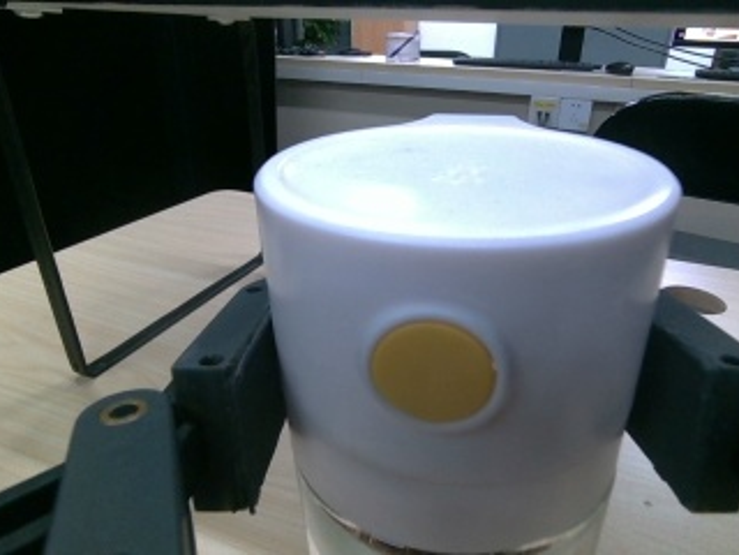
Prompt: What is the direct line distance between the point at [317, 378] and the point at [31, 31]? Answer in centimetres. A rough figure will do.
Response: 144

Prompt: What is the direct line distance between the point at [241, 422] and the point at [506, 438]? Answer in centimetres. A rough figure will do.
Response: 4

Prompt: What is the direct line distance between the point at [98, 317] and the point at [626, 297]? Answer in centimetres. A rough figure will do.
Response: 39

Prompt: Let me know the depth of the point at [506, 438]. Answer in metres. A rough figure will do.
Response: 0.06

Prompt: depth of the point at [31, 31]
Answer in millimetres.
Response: 1160

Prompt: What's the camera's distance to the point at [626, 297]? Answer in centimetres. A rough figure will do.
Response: 6

